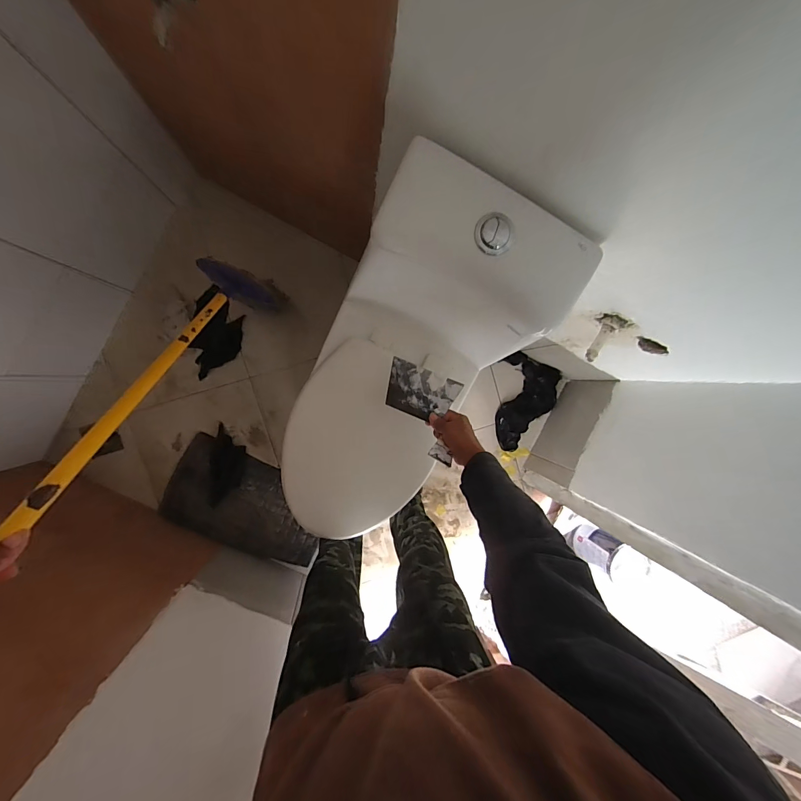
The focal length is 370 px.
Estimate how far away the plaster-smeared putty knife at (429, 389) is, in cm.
75.2
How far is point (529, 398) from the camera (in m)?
1.310
